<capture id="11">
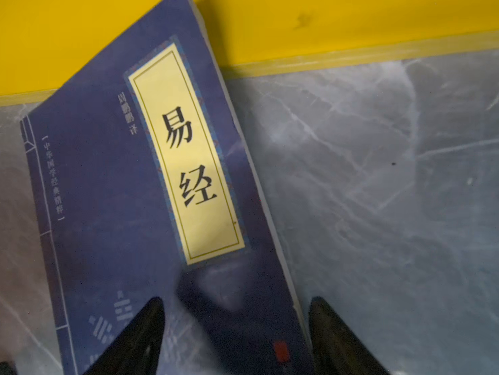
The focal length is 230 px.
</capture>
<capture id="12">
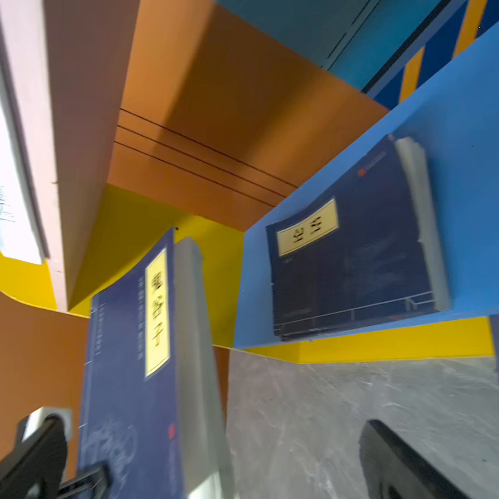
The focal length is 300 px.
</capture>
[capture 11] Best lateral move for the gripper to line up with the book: left.
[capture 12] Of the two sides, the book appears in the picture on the right.
